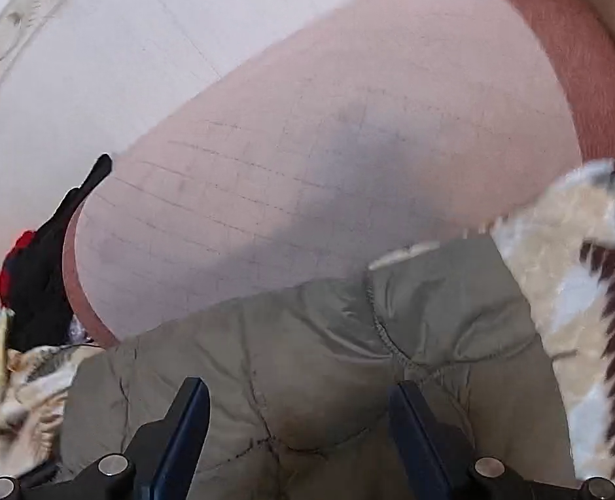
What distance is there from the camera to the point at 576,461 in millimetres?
172

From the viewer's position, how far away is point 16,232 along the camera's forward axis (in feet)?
2.615

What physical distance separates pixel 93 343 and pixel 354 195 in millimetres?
523

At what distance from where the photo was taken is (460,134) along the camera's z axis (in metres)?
0.325

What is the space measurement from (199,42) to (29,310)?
606 millimetres

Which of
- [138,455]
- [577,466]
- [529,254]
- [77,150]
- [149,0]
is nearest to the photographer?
[138,455]

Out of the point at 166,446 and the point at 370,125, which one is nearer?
the point at 166,446

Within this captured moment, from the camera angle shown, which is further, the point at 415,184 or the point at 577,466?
the point at 415,184

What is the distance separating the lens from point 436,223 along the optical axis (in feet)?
1.212

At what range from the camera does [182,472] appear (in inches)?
3.06

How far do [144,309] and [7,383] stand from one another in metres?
0.541

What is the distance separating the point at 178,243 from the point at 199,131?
0.429ft

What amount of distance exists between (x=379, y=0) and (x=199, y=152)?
0.920ft

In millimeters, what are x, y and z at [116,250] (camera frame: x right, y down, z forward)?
(-240, -2, 466)

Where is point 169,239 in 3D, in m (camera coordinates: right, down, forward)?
(-0.154, -0.013, 0.430)

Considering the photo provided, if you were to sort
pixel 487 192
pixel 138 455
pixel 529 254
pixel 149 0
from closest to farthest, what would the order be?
pixel 138 455 → pixel 529 254 → pixel 487 192 → pixel 149 0

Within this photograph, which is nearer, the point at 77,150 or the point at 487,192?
the point at 487,192

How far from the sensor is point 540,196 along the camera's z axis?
33.1cm

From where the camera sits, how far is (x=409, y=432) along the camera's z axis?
0.289ft

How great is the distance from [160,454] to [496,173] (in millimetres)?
349

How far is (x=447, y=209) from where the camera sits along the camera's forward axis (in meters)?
0.360

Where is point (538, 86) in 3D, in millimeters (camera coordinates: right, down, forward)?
(204, -149, 294)

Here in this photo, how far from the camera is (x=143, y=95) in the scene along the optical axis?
0.607m
